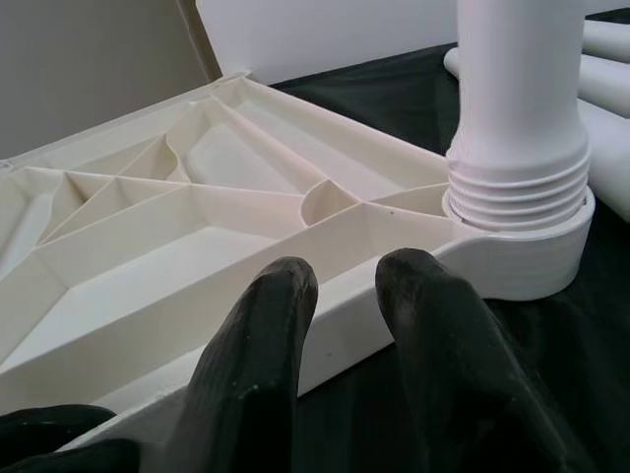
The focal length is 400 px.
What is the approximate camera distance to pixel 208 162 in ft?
1.180

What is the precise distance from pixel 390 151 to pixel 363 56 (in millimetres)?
314

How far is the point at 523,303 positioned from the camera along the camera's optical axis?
15.5 cm

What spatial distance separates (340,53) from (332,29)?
3.0 centimetres

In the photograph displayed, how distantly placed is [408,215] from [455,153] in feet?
0.099

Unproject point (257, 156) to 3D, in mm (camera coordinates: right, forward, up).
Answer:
(-49, 338, 65)

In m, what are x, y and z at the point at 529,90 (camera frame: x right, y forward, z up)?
(0.065, 0.119, 0.043)

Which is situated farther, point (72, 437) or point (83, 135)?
point (83, 135)

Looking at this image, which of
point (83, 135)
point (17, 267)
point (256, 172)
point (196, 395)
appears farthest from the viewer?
point (83, 135)

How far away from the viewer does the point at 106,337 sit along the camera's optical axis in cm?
14.9

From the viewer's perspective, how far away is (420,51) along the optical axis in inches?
18.89

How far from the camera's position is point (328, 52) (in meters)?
0.502

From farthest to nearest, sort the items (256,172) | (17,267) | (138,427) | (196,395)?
(256,172), (17,267), (138,427), (196,395)

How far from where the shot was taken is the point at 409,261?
0.090 meters

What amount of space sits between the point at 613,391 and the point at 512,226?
59 millimetres

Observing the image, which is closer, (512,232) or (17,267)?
(512,232)

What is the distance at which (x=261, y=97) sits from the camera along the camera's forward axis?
45.4 cm

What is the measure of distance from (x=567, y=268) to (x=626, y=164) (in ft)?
0.175

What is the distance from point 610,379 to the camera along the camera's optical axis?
0.125m

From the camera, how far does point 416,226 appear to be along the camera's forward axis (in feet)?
0.523

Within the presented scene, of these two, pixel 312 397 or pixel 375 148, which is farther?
pixel 375 148

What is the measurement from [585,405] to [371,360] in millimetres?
69

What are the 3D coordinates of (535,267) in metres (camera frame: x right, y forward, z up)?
(0.080, 0.143, -0.013)
